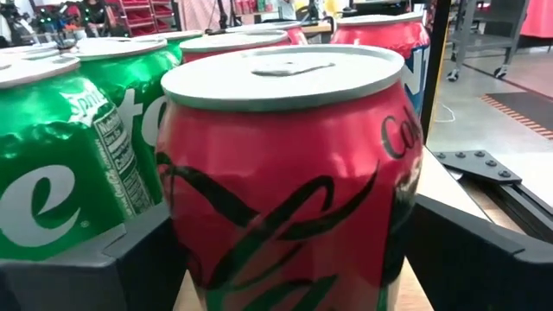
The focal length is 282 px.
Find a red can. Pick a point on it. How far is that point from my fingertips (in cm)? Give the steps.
Where the fingertips would meet: pixel (302, 202), depth: about 10.9 cm
Red can: pixel (285, 155), depth: about 5.4 cm
Forward = object depth - fingertip depth = 5.4 - 10.9 = -5.5 cm
Right of the fingertips: about -0.8 cm
Down from the fingertips: about -1.8 cm
Distance = sqrt(forward^2 + right^2 + down^2) = sqrt((-5.5)^2 + (-0.8)^2 + (-1.8)^2) = 5.8 cm
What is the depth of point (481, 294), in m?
0.066
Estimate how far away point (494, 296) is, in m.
0.063
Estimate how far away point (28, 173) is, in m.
0.084
